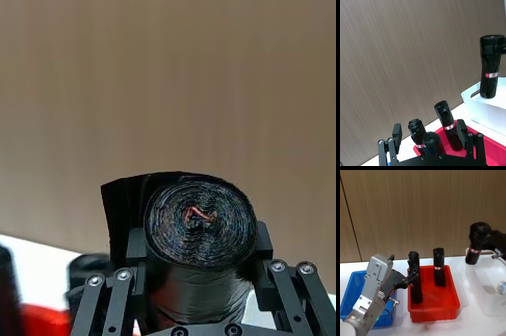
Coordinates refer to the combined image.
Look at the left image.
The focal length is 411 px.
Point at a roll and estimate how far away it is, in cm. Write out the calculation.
Position in the image: (200, 226)
Opposite edges: (149, 253), (254, 246)
Size in the image = sqrt((254 - 149)^2 + (253 - 246)^2) = 105 px
Actual size ≈ 3.5 cm
Depth = focal length * actual size / size in the image = 411 * 3.5 / 105 = 13.7 cm
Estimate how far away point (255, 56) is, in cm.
42.3
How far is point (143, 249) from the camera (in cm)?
14.3
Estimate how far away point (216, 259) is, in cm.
13.1
